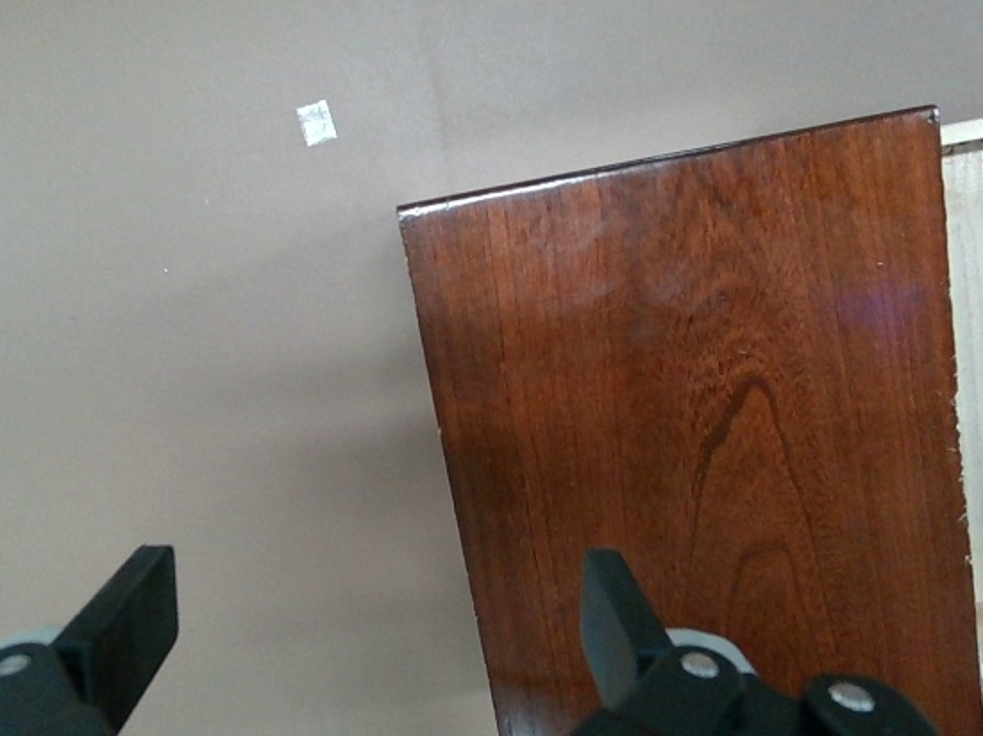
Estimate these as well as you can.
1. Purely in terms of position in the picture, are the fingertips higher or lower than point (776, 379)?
lower
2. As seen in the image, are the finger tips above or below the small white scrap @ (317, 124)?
below
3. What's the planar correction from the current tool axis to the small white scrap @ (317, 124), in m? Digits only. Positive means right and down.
[-0.066, -0.175]
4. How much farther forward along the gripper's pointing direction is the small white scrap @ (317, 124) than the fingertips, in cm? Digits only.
37.8
